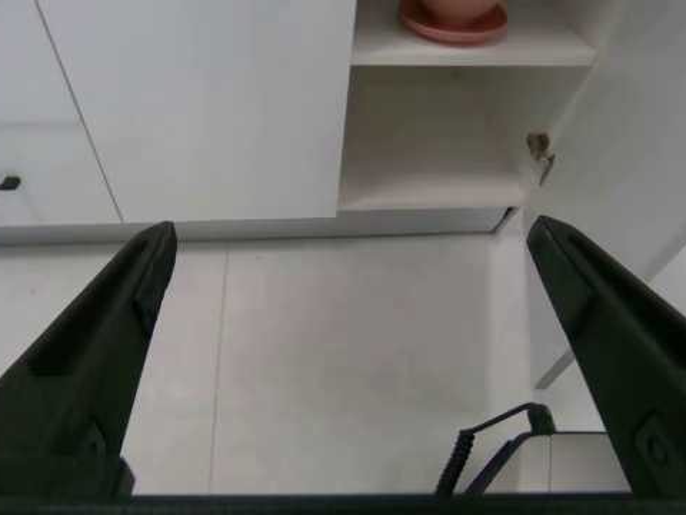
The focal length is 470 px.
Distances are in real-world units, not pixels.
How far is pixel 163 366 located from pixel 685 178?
2.642 feet

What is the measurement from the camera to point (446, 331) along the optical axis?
86.2 cm

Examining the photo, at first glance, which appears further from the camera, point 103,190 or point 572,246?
point 103,190

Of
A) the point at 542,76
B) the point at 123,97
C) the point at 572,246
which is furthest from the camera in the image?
the point at 542,76

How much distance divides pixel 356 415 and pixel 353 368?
8.2cm

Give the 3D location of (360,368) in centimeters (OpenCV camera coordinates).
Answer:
(3.1, 19.0, 79.8)

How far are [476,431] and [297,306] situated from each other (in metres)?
0.369

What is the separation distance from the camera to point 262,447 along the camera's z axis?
69.8 cm

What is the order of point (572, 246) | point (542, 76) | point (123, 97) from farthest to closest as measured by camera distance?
point (542, 76)
point (123, 97)
point (572, 246)

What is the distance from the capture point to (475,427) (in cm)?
75.1

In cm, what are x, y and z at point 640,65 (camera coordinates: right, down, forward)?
(40.7, -26.3, 65.5)

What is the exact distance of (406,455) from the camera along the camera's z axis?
2.329 ft

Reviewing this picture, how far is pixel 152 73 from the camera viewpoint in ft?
2.069

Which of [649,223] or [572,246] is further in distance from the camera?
[649,223]

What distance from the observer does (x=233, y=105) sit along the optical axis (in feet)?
2.236

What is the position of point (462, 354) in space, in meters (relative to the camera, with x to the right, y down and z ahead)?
(0.212, 0.172, 0.834)

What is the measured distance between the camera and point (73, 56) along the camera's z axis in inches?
23.62

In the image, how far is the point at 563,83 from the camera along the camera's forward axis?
799mm

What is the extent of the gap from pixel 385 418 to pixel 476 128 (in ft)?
2.215

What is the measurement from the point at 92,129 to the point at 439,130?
0.699m

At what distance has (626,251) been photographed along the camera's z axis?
707 mm

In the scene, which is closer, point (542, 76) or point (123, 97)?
point (123, 97)

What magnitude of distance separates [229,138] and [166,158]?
107 mm
